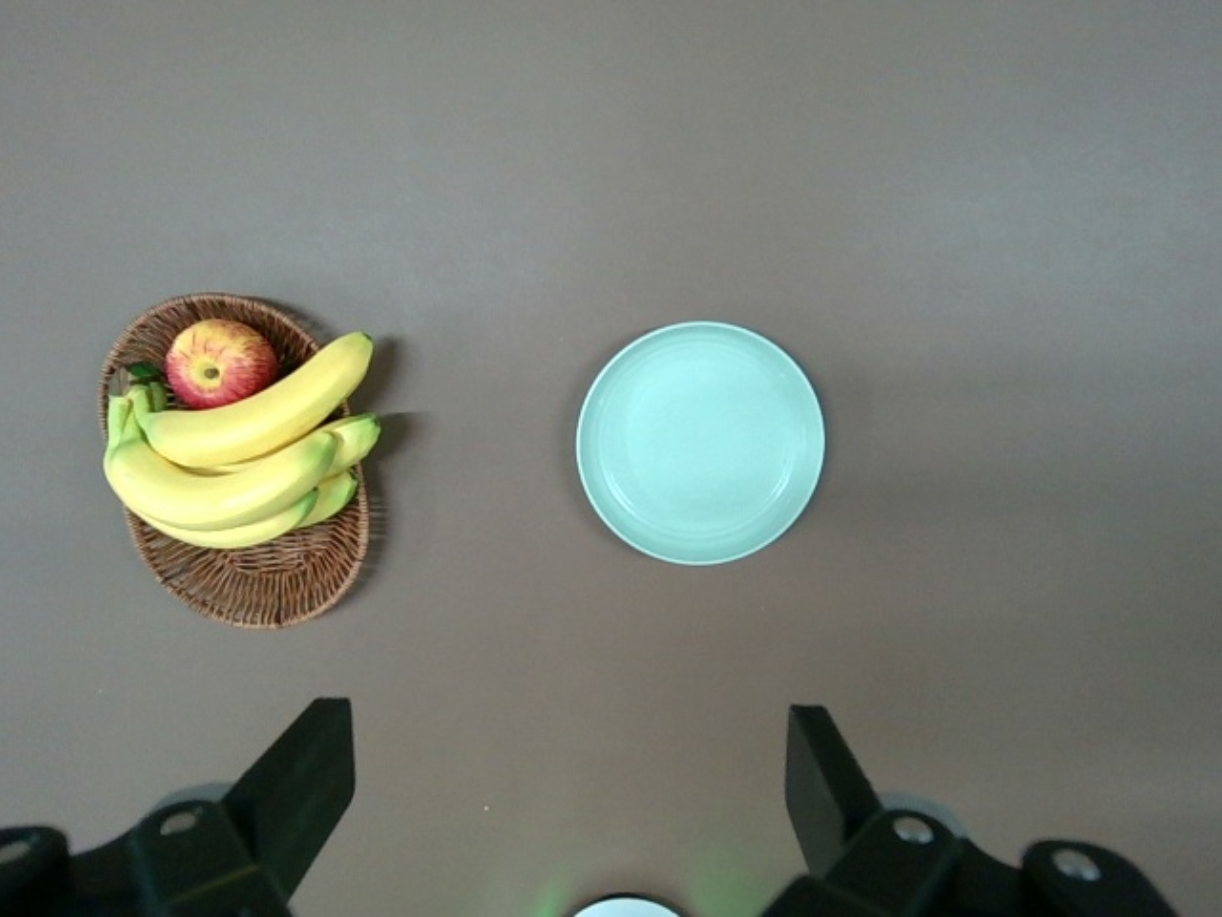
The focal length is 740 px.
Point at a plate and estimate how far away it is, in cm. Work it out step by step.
Location: (701, 419)
Edge pixels: (577, 443), (823, 443)
Size in pixels = 823 - 577 = 246 px
Physical size ≈ 19.9 cm
Distance from the camera = focal length · physical size / size in pixels = 740 · 19.9 / 246 = 59.9 cm
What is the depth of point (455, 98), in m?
0.566
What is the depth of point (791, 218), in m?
0.581
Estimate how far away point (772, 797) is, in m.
0.687
